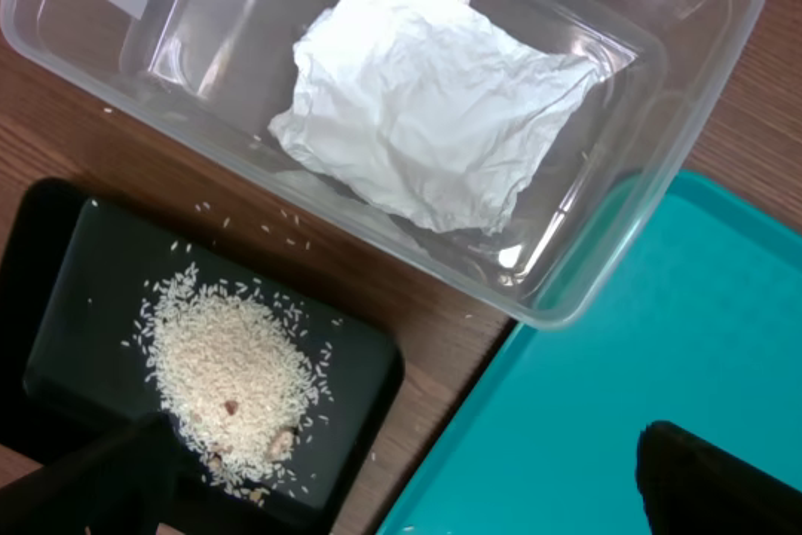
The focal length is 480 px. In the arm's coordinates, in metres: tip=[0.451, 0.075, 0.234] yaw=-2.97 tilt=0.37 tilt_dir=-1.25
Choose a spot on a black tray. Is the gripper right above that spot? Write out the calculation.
Black tray: pixel (83, 254)
Where the gripper would land: (429, 287)
Offset right in the picture ≈ -0.254 m
Offset up in the picture ≈ 0.018 m
Picture right, in the arm's axes = (cos(yaw), sin(yaw)) = (cos(-2.97), sin(-2.97)) = (-0.985, -0.171)
Picture up, in the arm's axes = (-sin(yaw), cos(yaw)) = (0.171, -0.985)
Move = offset right * picture right + offset up * picture up = -0.254 * (-0.985, -0.171) + 0.018 * (0.171, -0.985) = (0.253, 0.026) m
Goal = tip + move = (0.451, 0.075) + (0.253, 0.026) = (0.704, 0.101) m
Distance to move = sqrt(0.253^2 + 0.026^2) = 0.254 m
Lined up (within 0.02 m)? 0.254 >= 0.02, so no
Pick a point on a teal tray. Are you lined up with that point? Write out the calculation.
Teal tray: pixel (724, 342)
Where the gripper would land: (429, 287)
Offset right in the picture ≈ 0.197 m
Offset up in the picture ≈ -0.032 m
Picture right, in the arm's axes = (cos(yaw), sin(yaw)) = (cos(-2.97), sin(-2.97)) = (-0.985, -0.171)
Picture up, in the arm's axes = (-sin(yaw), cos(yaw)) = (0.171, -0.985)
Move = offset right * picture right + offset up * picture up = 0.197 * (-0.985, -0.171) + (-0.032) * (0.171, -0.985) = (-0.200, -0.002) m
Goal = tip + move = (0.451, 0.075) + (-0.200, -0.002) = (0.251, 0.073) m
Distance to move = sqrt((-0.200)^2 + (-0.002)^2) = 0.200 m
Lined up (within 0.02 m)? 0.200 >= 0.02, so no
